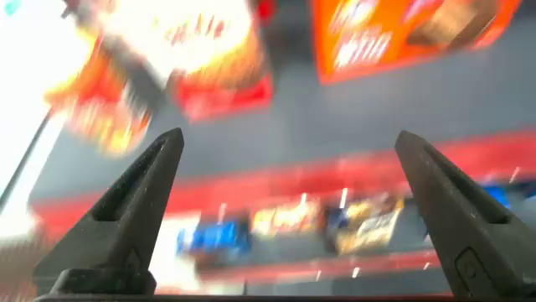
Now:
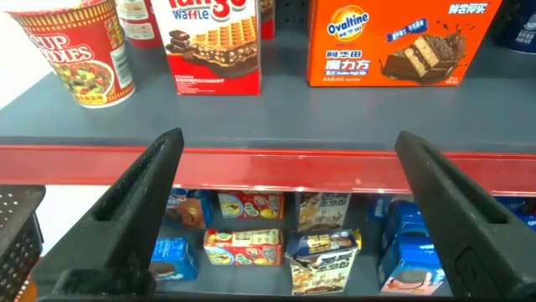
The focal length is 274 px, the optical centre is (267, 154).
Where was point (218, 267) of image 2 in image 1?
[267, 238]
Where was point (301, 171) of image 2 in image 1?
[329, 179]
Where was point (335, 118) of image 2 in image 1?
[357, 113]
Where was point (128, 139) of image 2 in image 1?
hidden
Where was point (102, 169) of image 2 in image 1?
hidden
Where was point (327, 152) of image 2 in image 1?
[353, 158]
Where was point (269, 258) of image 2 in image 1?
[313, 225]
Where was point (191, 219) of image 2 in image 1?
hidden
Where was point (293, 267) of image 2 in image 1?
[337, 235]
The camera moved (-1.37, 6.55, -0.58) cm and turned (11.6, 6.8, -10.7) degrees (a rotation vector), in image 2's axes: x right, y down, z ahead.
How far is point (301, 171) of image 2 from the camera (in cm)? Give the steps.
Same point in image 1: (329, 179)
Lens distortion: small
With the camera's turn undone = (329, 179) rotated by (-11.6, -6.8, 10.7) degrees = (286, 244)
Shift in y = 244 − 171 = 73 px
Pixels from centre = 244 − 154 = 90 px
Depth = (focal length × move down − pixels from centre × move ahead) ÷ shift = (274 × 6.55 − 90 × (-0.58)) ÷ 73 = (1794.7 − (-52.2)) ÷ 73 = 1846.9 ÷ 73 = 25.3 cm
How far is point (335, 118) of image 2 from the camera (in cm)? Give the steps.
Same point in image 1: (357, 113)
Lens distortion: small
With the camera's turn undone = (357, 113) rotated by (-11.6, -6.8, 10.7) degrees = (323, 183)
Shift in y = 183 − 118 = 65 px
Pixels from centre = 183 − 154 = 29 px
Depth = (focal length × move down − pixels from centre × move ahead) ÷ shift = (274 × 6.55 − 29 × (-0.58)) ÷ 65 = (1794.7 − (-16.82)) ÷ 65 = 1811.52 ÷ 65 = 27.9 cm
